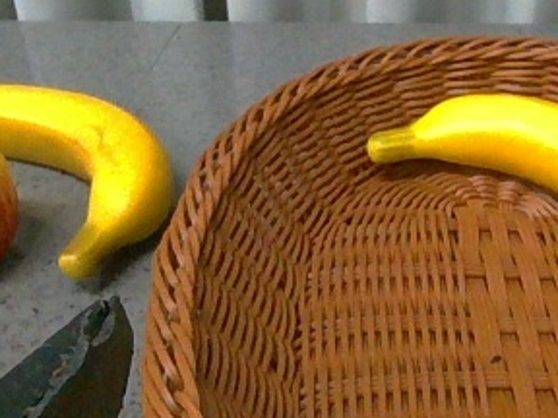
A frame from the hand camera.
Weighing point (289, 358) against point (18, 405) for camera distance, the nearer is point (18, 405).
Weighing point (547, 4) against point (409, 146) for camera distance, the nearer is point (409, 146).
Weighing point (396, 192) against point (188, 72) for camera distance, the nearer is point (396, 192).
Seen from the camera, point (287, 335) lies at a depth of 29.9 cm.
